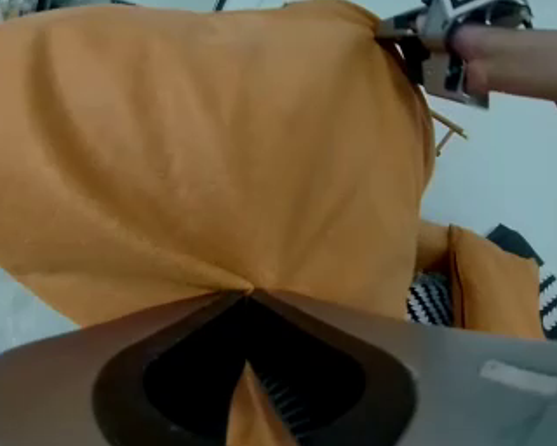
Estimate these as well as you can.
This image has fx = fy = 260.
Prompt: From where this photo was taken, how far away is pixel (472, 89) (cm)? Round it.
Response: It's roughly 22 centimeters from the lens.

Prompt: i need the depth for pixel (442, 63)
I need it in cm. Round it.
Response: Approximately 23 centimeters.

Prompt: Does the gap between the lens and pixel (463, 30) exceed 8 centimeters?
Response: yes

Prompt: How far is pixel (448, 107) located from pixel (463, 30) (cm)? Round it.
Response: I'd say 116 centimeters.

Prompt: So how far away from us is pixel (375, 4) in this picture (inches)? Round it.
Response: Its depth is about 30 inches.

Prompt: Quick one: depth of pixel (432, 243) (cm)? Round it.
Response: About 67 centimeters.

